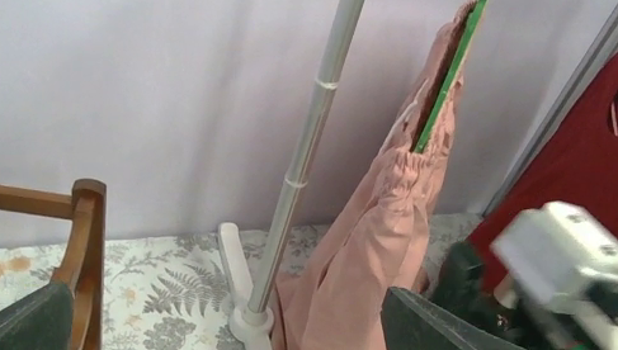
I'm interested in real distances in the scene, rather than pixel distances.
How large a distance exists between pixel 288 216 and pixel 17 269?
0.397 metres

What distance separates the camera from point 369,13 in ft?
2.426

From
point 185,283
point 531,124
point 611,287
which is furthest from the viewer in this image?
point 531,124

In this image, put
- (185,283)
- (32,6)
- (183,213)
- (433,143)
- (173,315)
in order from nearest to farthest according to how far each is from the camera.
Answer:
(433,143) < (32,6) < (173,315) < (185,283) < (183,213)

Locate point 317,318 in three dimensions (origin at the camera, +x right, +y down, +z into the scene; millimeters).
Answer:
(7, 136, 510)

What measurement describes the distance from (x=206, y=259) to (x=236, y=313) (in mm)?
128

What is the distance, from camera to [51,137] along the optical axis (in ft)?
2.134

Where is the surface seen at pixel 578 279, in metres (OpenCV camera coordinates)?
(0.105, 0.042, 0.226)

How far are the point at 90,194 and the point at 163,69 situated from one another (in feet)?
0.779

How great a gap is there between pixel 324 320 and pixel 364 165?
44.5 centimetres

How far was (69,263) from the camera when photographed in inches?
16.83

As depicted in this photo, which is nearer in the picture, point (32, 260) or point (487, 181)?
point (32, 260)

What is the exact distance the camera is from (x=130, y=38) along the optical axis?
2.039ft

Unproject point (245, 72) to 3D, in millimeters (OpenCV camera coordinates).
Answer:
(-84, -130, 714)

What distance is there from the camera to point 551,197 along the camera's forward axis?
0.755 m

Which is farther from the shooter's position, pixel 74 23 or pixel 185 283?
pixel 185 283

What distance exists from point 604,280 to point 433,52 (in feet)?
1.563

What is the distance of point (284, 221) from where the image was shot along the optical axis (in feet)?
2.001

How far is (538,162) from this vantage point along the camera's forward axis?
84.3 centimetres

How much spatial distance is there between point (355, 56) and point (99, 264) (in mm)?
442

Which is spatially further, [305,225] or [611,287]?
[305,225]

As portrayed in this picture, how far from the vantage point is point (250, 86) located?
732 millimetres

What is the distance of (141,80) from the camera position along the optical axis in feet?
2.157
